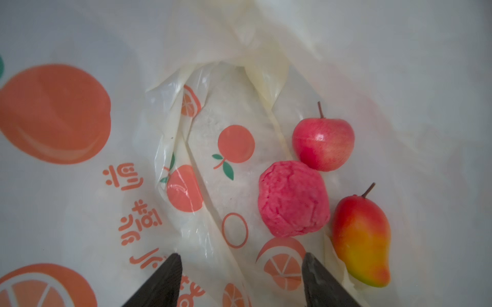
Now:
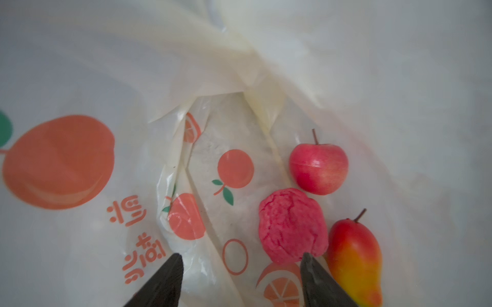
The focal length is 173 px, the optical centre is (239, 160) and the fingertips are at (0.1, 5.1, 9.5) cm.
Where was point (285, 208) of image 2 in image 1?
[284, 176]
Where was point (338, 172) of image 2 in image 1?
[343, 146]
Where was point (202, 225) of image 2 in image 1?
[201, 197]
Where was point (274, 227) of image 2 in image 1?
[273, 195]
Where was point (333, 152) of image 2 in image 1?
[339, 125]
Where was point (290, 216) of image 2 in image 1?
[289, 184]
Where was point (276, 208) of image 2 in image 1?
[276, 177]
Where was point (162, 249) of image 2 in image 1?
[158, 218]
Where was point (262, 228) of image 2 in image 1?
[261, 198]
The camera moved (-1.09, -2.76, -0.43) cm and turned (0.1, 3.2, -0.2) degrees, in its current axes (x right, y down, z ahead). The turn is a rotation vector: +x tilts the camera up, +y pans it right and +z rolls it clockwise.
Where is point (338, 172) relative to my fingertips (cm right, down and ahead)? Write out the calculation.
In image 1: (343, 146)
Lens distortion: small
Without the rotation = (343, 146) rotated by (-0.1, -3.2, 0.2) degrees = (330, 147)
Disparity in y = 147 - 172 = -25 px
Pixels from centre = 147 - 160 = -13 px
Depth = (focal length * move down - pixels from centre * move ahead) / disparity = (173 * (-2.76) - (-13) * (-0.43)) / (-25) = (-477.48 - 5.59) / (-25) = -483.07 / (-25) = 19.3 cm
Right of the camera = (x - centre x) * depth / focal length = (338 - 239) * 19.3 / 173 = 11.0 cm
Down from the camera = (y - centre y) * depth / focal length = (172 - 160) * 19.3 / 173 = 1.3 cm
Offset = (right, down, depth) - fingertips = (11.0, 1.3, 19.3) - (0.1, 5.1, 9.5) = (10.9, -3.8, 9.8) cm
Between the fingers? no
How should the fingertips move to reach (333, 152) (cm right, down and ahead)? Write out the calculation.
In image 1: (339, 125)
Lens distortion: small
Without the rotation = (339, 125) rotated by (-0.1, -3.2, 0.2) degrees = (327, 127)
Disparity in y = 127 - 152 = -25 px
Pixels from centre = 127 - 160 = -33 px
Depth = (focal length * move down - pixels from centre * move ahead) / disparity = (173 * (-2.76) - (-33) * (-0.43)) / (-25) = (-477.48 - 14.19) / (-25) = -491.67 / (-25) = 19.7 cm
Right of the camera = (x - centre x) * depth / focal length = (333 - 239) * 19.7 / 173 = 10.7 cm
Down from the camera = (y - centre y) * depth / focal length = (152 - 160) * 19.7 / 173 = -0.9 cm
Offset = (right, down, depth) - fingertips = (10.7, -0.9, 19.7) - (0.1, 5.1, 9.5) = (10.6, -6.0, 10.2) cm
Between the fingers? no
